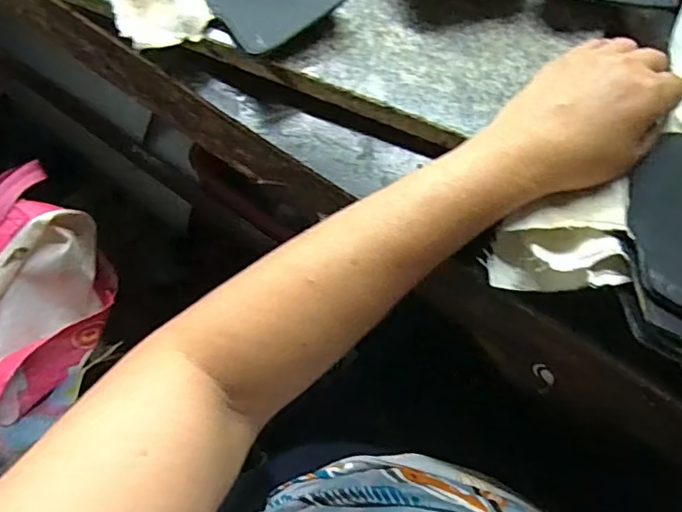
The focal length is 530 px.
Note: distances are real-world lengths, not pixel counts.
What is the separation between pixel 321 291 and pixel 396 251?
0.05 meters

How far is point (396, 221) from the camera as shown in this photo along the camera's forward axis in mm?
288

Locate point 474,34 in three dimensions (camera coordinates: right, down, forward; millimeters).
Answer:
(94, -156, 382)

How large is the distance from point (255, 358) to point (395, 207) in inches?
4.34

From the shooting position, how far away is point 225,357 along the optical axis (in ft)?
0.85

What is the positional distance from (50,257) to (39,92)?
0.80 metres

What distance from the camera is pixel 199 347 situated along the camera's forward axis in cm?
25.8

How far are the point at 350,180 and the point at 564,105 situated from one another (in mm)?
135

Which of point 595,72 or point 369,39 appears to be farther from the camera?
point 369,39

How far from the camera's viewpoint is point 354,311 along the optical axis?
28.6cm

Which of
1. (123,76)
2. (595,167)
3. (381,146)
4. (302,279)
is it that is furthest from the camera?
(123,76)

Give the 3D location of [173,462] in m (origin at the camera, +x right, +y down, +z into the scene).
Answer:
(-0.068, 0.084, 0.213)

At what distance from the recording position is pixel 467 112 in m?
0.35

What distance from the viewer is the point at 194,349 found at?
258 millimetres

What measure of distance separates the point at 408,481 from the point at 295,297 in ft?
0.56

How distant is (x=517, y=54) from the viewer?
373mm

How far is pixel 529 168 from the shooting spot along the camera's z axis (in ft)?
0.97

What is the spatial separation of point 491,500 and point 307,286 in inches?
7.96

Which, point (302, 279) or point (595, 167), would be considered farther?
point (595, 167)

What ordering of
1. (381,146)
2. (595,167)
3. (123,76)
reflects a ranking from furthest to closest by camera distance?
1. (123,76)
2. (381,146)
3. (595,167)

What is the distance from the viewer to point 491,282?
30.9 cm

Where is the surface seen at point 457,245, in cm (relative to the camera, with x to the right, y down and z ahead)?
(6.6, -0.5, 30.3)

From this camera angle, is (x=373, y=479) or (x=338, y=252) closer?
(x=338, y=252)
